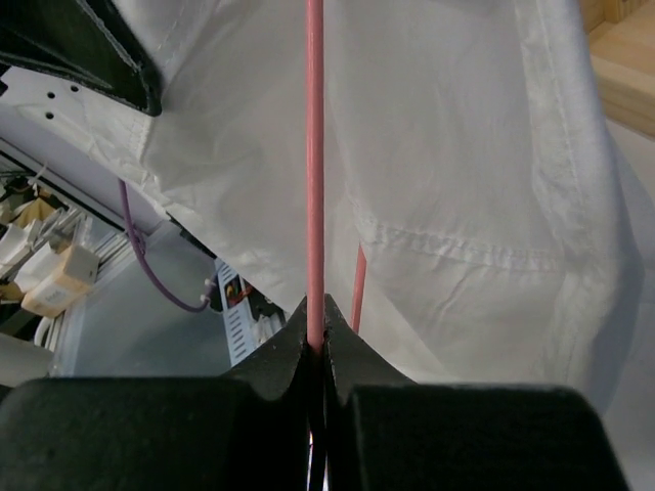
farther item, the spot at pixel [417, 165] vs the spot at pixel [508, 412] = The spot at pixel [417, 165]
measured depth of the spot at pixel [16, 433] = 31 mm
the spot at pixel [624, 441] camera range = 253 mm
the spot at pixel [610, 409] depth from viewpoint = 265 mm
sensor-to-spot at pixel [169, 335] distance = 598 mm
